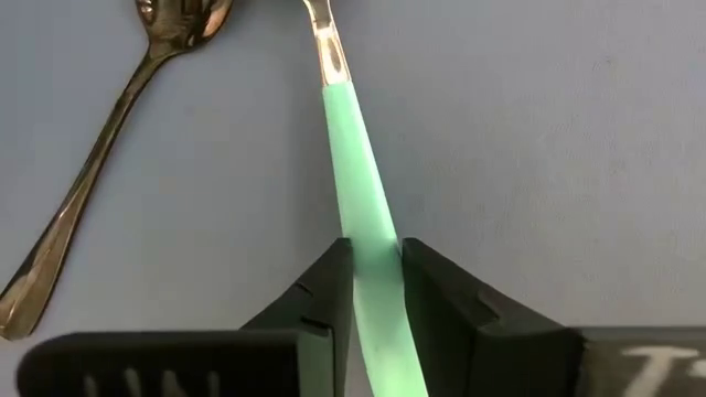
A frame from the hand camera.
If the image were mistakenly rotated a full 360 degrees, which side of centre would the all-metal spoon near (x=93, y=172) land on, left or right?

Left.

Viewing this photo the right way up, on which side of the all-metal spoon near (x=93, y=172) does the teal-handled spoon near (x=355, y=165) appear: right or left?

Right.

